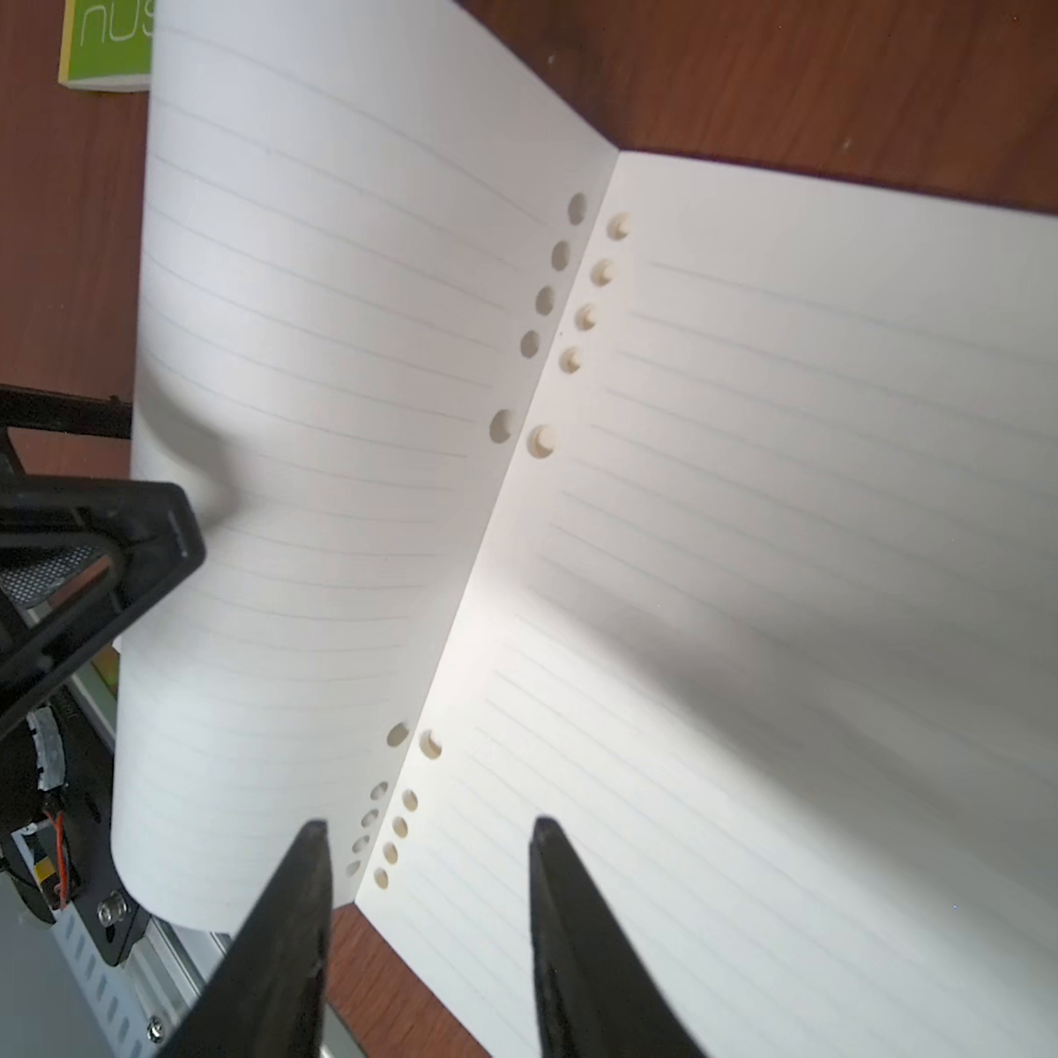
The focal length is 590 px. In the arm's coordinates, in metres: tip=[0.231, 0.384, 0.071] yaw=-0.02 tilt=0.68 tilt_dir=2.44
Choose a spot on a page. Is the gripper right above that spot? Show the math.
Page: at (878, 655)
Where the gripper would land: (577, 738)
Offset right in the image ≈ 0.058 m
Offset up in the image ≈ 0.028 m
Image right, in the arm's axes = (cos(yaw), sin(yaw)) = (cos(-0.02), sin(-0.02)) = (1.000, -0.020)
Image up, in the arm's axes = (-sin(yaw), cos(yaw)) = (0.020, 1.000)
Move = offset right × image right + offset up × image up = 0.058 × (1.000, -0.020) + 0.028 × (0.020, 1.000) = (0.059, 0.027) m
Goal = tip + move = (0.231, 0.384) + (0.059, 0.027) = (0.290, 0.411) m
Distance to move = √(0.059² + 0.027²) = 0.065 m
Lined up (within 0.02 m)? 0.065 ≥ 0.02, so no
